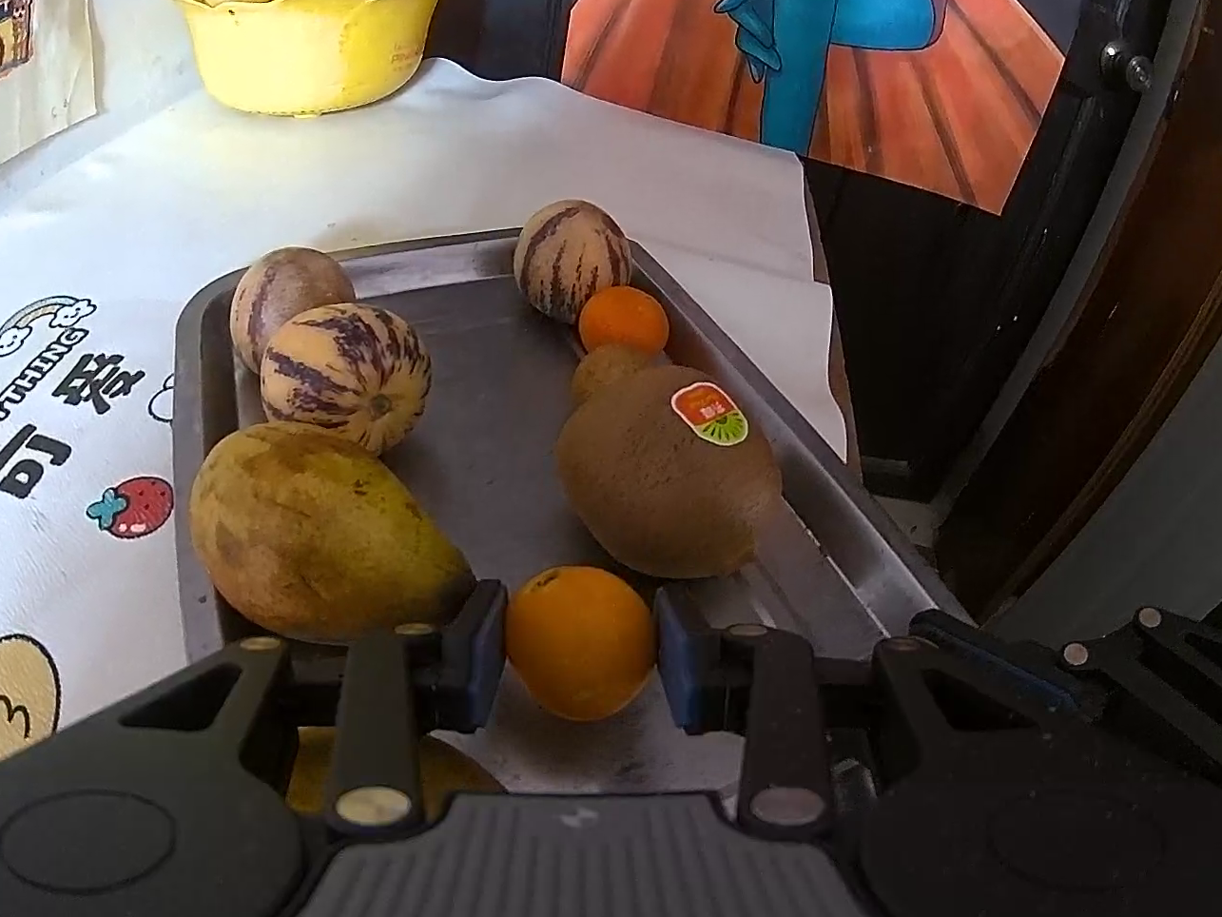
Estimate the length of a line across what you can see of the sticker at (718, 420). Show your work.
True span: about 2.1 cm
Edges: (685, 387), (740, 442)
Span in pixels = sqrt((740 - 685)^2 + (442 - 387)^2) = 78 px
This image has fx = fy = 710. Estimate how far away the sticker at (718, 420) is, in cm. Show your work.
Distance = focal length * true span / span in pixels = 710 * 2.1 / 78 = 19.1 cm
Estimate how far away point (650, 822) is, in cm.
5.7
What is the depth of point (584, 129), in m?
0.477
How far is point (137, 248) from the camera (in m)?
0.300
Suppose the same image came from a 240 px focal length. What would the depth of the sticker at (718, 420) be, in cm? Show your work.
Distance = focal length * true span / span in pixels = 240 * 2.1 / 78 = 6.5 cm
